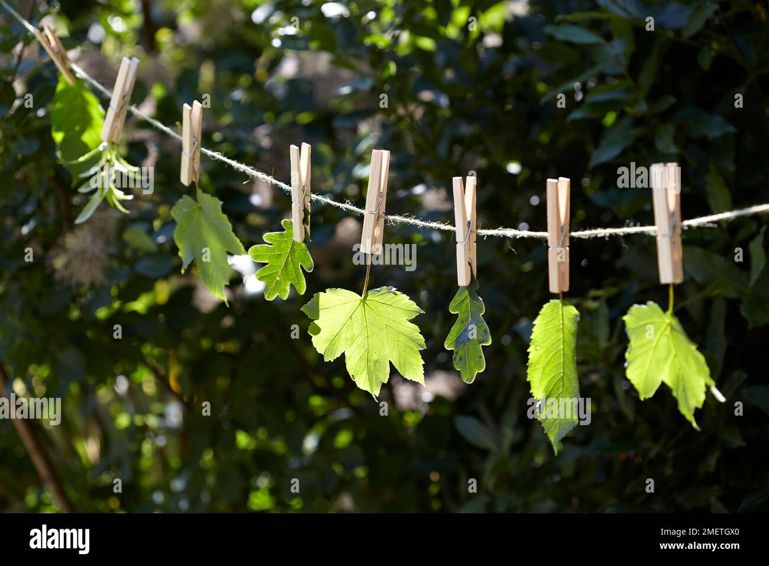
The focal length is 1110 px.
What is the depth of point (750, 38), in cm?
98.8
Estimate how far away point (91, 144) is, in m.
0.90
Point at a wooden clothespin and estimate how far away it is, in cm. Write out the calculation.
Location: (668, 220)
Edge pixels: (664, 163), (671, 282)
Size in the image = sqrt((671 - 664)**2 + (282 - 163)**2) = 119 px
Physical size ~ 7.1 cm
Distance from the camera = focal length * physical size / size in the image = 1110 * 7.1 / 119 = 66.2 cm
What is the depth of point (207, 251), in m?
0.82
